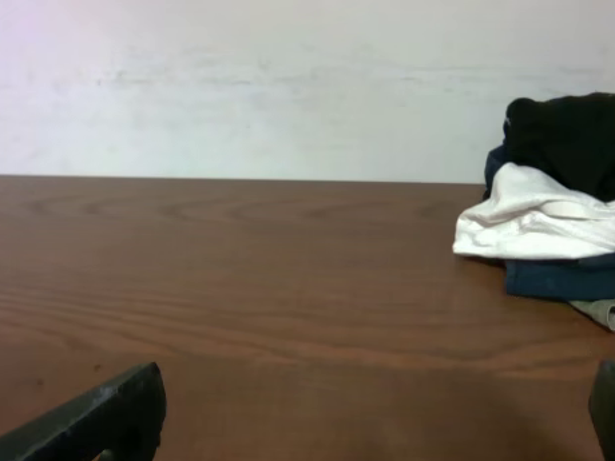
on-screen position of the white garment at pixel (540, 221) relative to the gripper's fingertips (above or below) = Above
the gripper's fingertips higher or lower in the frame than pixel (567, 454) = Higher
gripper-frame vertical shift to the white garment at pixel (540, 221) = Down 74 mm
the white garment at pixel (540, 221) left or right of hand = Right
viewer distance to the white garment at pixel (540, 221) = 383 mm
